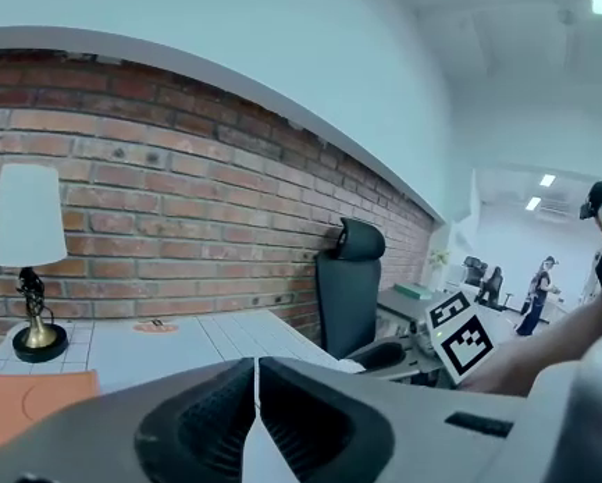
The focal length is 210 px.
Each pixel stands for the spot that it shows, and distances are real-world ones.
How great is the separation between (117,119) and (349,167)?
36.63 inches

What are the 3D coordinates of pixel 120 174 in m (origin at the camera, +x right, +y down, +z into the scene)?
(-0.431, -0.176, 0.386)

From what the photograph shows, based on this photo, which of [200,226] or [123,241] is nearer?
[123,241]

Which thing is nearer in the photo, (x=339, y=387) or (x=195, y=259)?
(x=339, y=387)

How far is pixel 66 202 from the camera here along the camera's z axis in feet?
0.985

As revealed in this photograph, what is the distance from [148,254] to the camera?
463 mm

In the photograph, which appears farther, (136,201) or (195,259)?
(195,259)

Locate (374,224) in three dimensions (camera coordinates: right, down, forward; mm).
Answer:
(436, -100, 1257)

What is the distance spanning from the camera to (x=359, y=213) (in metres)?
1.121

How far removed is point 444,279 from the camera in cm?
226.5

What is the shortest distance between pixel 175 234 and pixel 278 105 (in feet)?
1.590

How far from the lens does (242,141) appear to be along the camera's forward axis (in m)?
0.607

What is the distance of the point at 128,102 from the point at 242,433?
2.174 feet

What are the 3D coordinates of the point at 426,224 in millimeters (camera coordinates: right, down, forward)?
(1243, -172, 2031)

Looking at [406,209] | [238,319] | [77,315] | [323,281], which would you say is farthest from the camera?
[406,209]

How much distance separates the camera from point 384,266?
4.814ft

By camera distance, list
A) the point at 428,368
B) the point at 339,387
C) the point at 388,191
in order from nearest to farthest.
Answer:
the point at 339,387 < the point at 428,368 < the point at 388,191

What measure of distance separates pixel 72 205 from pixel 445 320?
2.406 ft

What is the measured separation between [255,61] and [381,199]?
1.032 meters

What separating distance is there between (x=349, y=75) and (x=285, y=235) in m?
0.665

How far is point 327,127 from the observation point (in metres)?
0.688

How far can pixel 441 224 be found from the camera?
2.190 meters

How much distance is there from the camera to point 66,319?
0.312 metres
